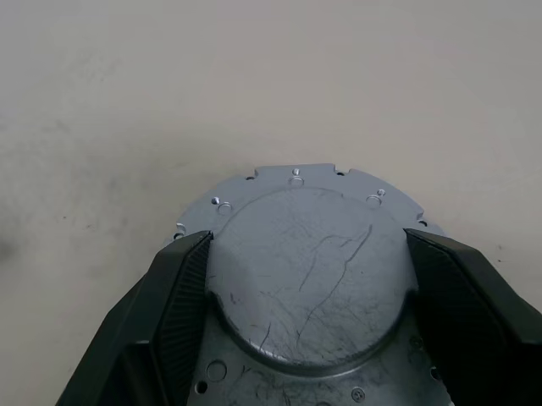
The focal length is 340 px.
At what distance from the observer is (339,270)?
89mm

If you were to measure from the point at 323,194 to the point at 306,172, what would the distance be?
0.01 metres

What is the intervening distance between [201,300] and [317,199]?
46 mm

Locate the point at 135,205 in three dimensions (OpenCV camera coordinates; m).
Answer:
(-0.062, 0.001, 0.157)

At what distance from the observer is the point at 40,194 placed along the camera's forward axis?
0.536 feet

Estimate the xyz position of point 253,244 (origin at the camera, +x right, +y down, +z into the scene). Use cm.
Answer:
(-0.4, 1.2, 9.6)

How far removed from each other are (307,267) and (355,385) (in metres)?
0.03

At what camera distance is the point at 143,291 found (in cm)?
6.7

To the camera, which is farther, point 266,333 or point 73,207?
point 73,207

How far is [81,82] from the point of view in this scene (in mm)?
217

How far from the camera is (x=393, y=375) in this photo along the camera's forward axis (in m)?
0.08

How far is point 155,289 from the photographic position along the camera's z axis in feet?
0.22

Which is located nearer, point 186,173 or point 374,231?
point 374,231

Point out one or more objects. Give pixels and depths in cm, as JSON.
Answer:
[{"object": "motor housing", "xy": [305, 280], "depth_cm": 8.8}]

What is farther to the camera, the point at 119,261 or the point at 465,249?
the point at 119,261

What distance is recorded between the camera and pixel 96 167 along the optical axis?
0.566 ft

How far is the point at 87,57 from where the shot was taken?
23.3 cm

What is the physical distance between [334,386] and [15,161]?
0.19 meters
